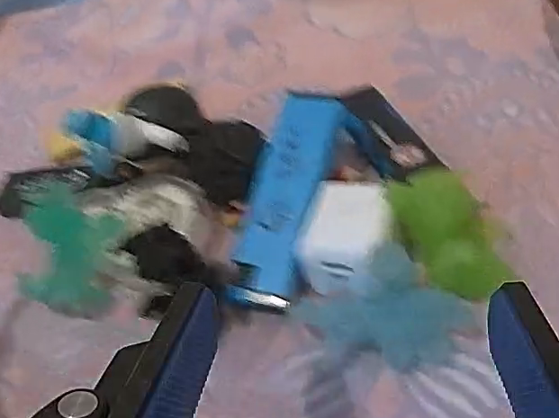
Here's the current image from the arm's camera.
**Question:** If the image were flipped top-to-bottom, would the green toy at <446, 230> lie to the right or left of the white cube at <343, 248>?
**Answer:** right

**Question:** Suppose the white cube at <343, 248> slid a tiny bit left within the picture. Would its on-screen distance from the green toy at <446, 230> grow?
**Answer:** yes

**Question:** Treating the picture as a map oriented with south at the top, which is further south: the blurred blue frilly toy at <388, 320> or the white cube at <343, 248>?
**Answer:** the white cube

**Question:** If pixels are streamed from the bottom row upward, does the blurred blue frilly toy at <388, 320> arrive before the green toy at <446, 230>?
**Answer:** yes

